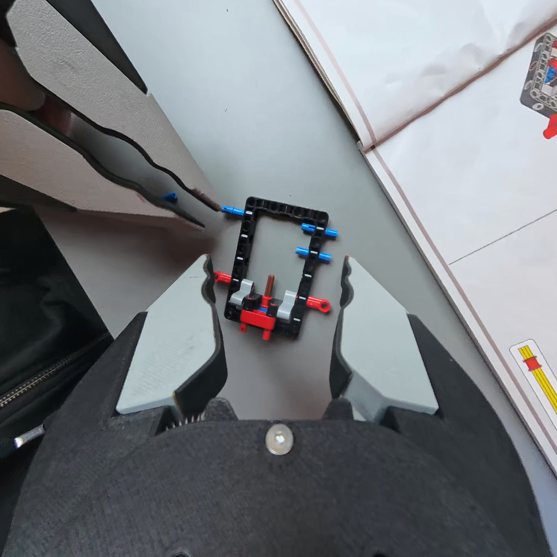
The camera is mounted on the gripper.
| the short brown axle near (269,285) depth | 16.2 cm |
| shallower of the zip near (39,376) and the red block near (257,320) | the red block |
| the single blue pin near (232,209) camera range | 16.1 cm |
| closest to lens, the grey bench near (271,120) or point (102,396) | point (102,396) |
